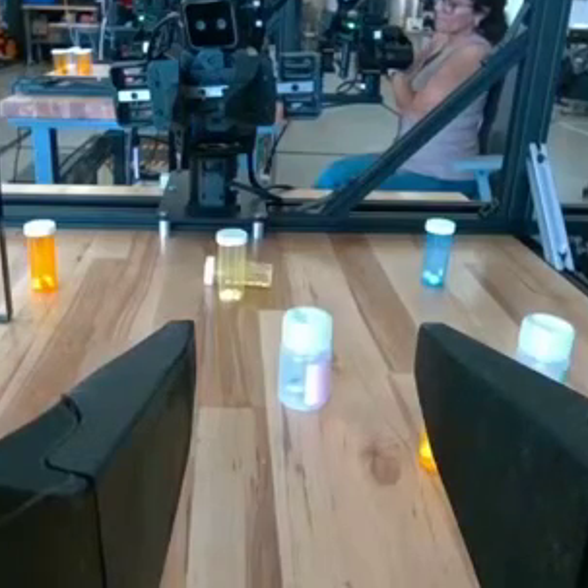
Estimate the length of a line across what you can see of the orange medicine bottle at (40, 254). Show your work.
Physical size ≈ 6.5 cm
Opposite edges: (39, 220), (42, 291)
Size in the image = √((42 − 39)² + (291 − 220)²) = 71 px
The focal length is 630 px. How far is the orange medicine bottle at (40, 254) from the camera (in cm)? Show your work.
Distance from the camera = focal length × physical size / size in the image = 630 × 6.5 / 71 = 57.7 cm
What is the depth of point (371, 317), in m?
0.54
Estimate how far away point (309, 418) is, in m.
0.41
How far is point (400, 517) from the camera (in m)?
0.33
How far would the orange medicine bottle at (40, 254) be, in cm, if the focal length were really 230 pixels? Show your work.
Distance from the camera = focal length × physical size / size in the image = 230 × 6.5 / 71 = 21.1 cm
